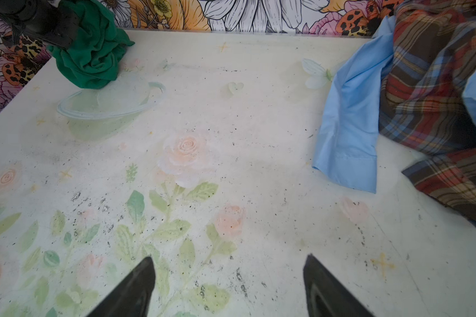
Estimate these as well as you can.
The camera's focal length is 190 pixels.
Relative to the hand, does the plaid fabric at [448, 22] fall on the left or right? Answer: right
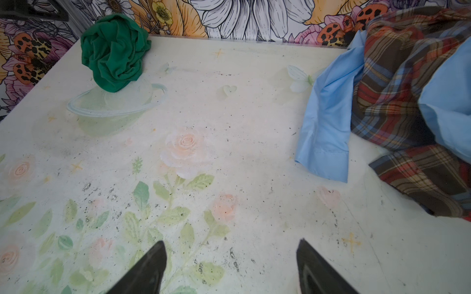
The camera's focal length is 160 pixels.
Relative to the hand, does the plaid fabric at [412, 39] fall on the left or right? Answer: right
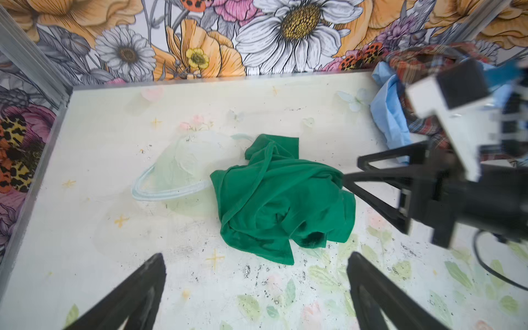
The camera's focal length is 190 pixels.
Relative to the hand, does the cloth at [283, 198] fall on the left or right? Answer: right
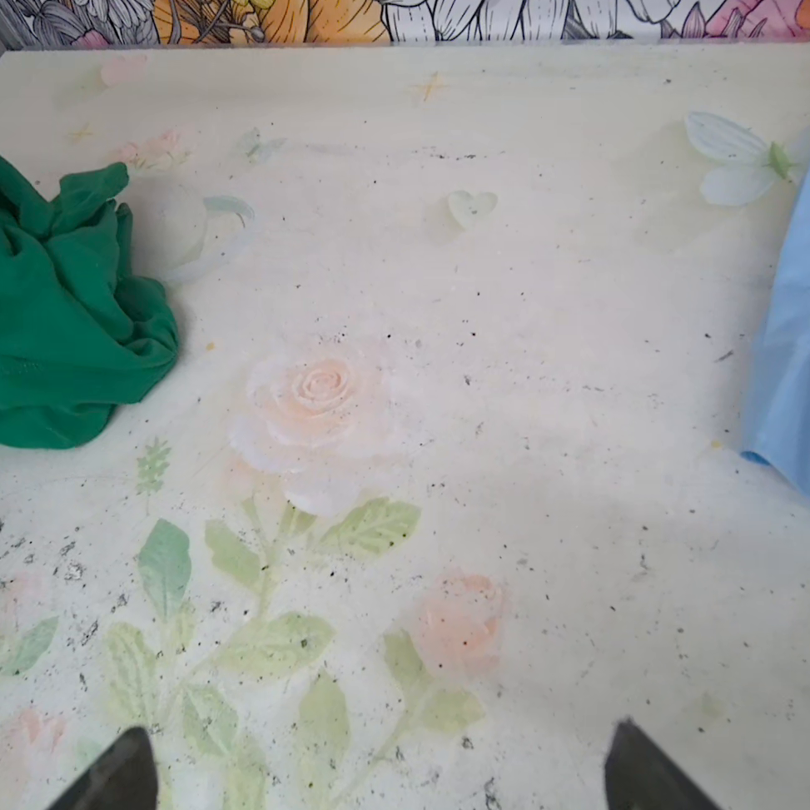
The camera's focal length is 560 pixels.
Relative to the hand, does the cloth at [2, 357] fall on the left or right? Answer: left
